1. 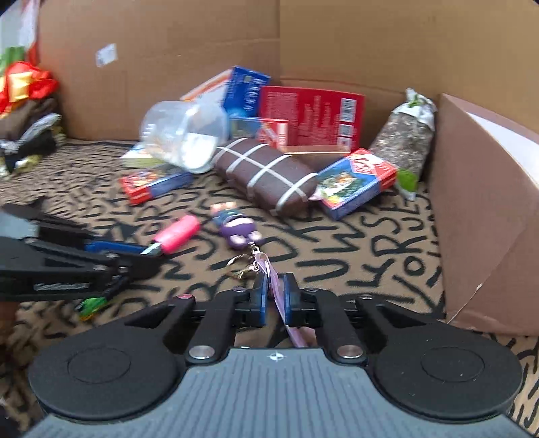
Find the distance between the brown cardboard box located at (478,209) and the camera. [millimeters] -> Looks like 134 millimetres.
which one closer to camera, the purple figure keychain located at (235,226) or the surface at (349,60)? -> The purple figure keychain located at (235,226) is nearer.
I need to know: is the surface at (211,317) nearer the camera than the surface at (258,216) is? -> Yep.
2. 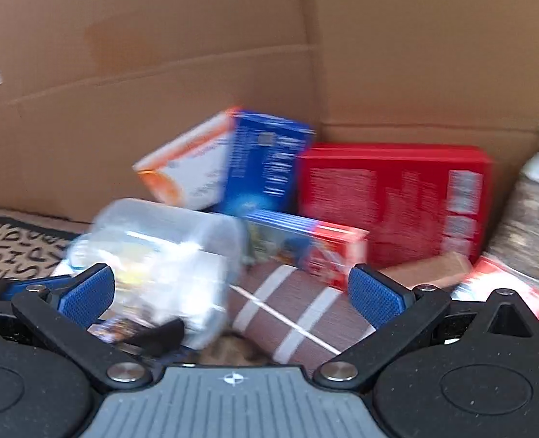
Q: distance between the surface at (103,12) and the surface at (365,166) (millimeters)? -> My estimate is 253 millimetres.
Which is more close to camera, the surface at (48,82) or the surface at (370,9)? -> That's the surface at (370,9).
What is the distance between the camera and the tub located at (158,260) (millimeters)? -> The camera is 205 millimetres from the tub located at (158,260).
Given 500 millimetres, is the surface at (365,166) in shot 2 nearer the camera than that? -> Yep.
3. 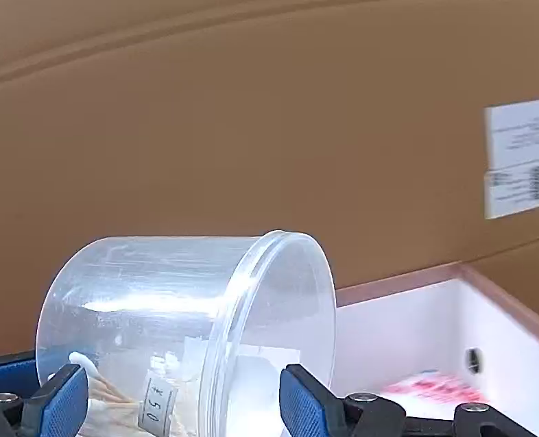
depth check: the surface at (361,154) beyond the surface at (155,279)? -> Yep.
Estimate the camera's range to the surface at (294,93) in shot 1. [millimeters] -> The surface at (294,93) in shot 1 sits about 300 millimetres away.
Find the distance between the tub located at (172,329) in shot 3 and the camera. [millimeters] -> 128 millimetres from the camera.
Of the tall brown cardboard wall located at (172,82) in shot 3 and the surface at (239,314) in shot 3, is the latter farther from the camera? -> Nope.
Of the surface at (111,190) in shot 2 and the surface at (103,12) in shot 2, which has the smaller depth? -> The surface at (103,12) in shot 2 is the nearer one.
